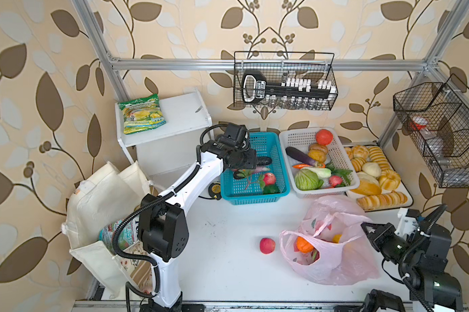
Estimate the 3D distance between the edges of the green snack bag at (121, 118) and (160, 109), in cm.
12.7
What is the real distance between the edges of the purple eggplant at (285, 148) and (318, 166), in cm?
17.9
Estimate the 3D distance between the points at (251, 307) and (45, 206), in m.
0.66
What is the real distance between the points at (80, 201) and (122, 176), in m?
0.14
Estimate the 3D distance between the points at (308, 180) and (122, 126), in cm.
69.1
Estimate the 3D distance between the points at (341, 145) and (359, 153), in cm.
12.4
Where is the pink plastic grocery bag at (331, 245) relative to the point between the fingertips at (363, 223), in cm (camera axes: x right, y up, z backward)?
-10.8, -5.5, 3.8
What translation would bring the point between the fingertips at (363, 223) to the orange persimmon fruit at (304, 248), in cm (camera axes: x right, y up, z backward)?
-15.1, -10.7, -10.4
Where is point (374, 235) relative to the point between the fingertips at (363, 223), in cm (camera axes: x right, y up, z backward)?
-2.1, -0.7, 10.4
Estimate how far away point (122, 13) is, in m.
0.82
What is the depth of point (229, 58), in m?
0.92
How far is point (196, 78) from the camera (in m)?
1.00
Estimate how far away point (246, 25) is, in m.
0.84
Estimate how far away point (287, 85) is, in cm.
83.4
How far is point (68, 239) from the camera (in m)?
0.62
